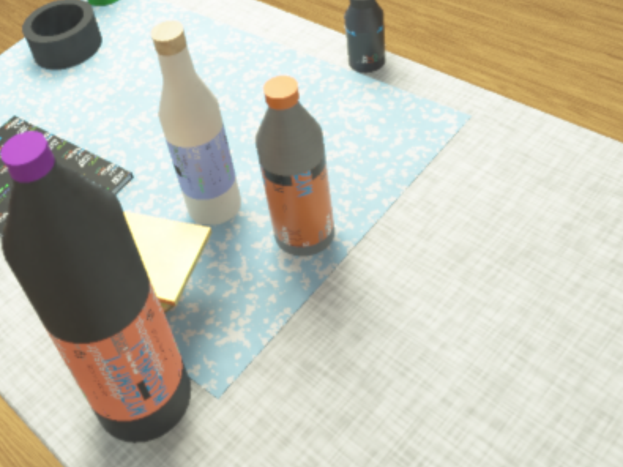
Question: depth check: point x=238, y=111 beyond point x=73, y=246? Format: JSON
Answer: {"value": true}

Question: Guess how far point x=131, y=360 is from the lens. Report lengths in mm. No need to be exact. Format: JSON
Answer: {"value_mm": 600}

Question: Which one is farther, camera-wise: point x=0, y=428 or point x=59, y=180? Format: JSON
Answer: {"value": "point x=0, y=428"}

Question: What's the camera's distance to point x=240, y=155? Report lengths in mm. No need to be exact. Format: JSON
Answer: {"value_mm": 897}

